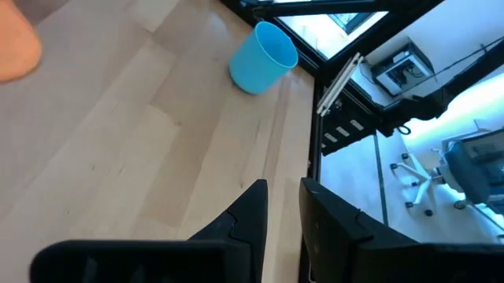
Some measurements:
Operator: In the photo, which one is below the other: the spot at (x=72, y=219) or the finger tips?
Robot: the spot at (x=72, y=219)
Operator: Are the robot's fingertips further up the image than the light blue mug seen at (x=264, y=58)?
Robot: no
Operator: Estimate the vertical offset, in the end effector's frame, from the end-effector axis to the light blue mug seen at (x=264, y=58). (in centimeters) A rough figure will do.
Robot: up by 5cm
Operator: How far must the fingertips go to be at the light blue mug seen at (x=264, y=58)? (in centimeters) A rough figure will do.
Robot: 30cm
